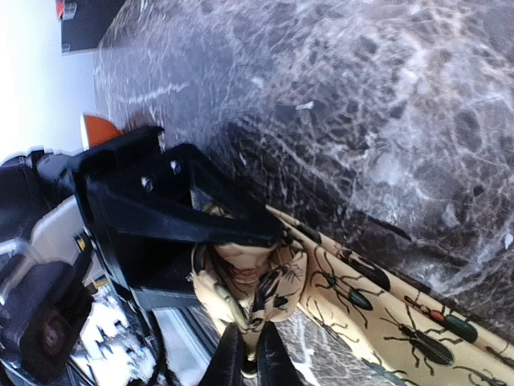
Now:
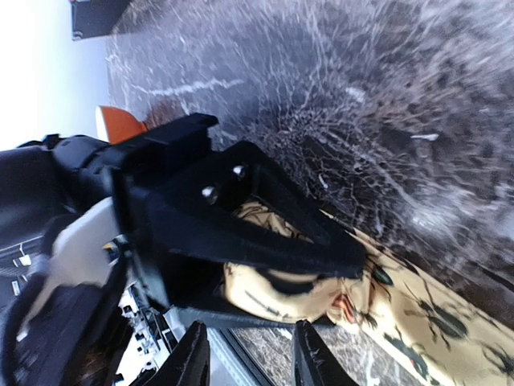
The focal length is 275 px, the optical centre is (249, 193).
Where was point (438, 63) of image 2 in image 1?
[309, 45]
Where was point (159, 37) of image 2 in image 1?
[133, 51]
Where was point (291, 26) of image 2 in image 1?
[216, 35]
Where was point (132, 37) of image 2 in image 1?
[114, 51]
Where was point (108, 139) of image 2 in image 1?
[88, 143]
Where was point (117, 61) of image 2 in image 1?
[102, 74]
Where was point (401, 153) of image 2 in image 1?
[291, 124]
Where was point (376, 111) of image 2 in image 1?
[270, 93]
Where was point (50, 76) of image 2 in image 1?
[40, 88]
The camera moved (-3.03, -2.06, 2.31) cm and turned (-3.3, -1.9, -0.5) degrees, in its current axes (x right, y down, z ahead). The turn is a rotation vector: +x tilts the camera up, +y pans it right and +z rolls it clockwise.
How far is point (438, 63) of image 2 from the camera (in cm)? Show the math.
Match in image 1: (309, 45)
Lens distortion: too large to triangulate
Depth ≈ 6.1 cm
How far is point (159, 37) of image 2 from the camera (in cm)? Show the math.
Match in image 1: (133, 51)
Lens distortion: too large to triangulate
Depth ≈ 22.5 cm
